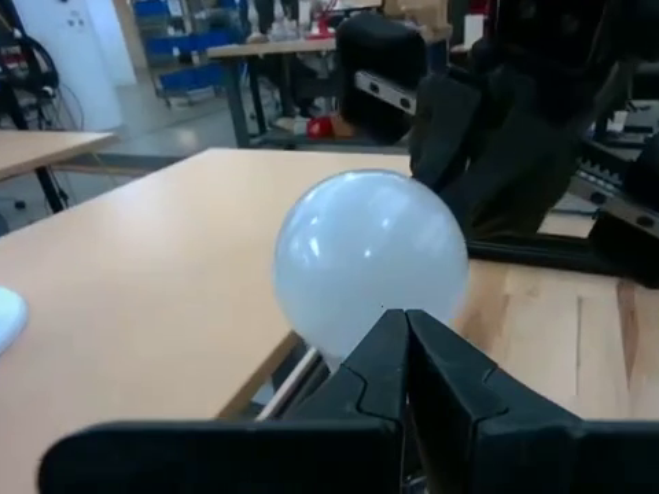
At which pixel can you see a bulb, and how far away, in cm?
[371, 261], 13.0 centimetres
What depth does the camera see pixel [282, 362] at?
Estimated at 52.0 centimetres.
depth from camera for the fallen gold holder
There isn't a fallen gold holder in this view.
